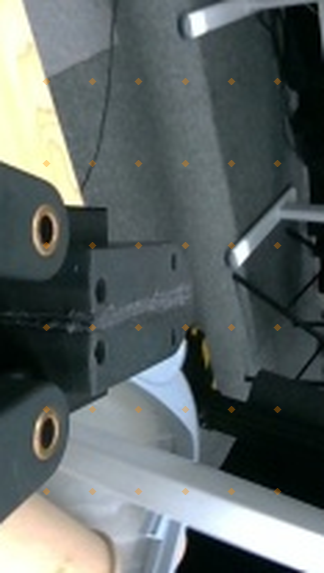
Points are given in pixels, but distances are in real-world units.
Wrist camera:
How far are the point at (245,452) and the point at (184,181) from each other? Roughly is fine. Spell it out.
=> eighty-one centimetres
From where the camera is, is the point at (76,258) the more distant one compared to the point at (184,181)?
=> no
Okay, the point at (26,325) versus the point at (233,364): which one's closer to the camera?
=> the point at (26,325)
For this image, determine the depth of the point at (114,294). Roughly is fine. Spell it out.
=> ten centimetres
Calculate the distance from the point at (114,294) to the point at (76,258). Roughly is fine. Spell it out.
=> one centimetre
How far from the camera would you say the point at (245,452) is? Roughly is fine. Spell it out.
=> one hundred seventy-eight centimetres
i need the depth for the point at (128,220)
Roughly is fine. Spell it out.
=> one hundred sixty-one centimetres
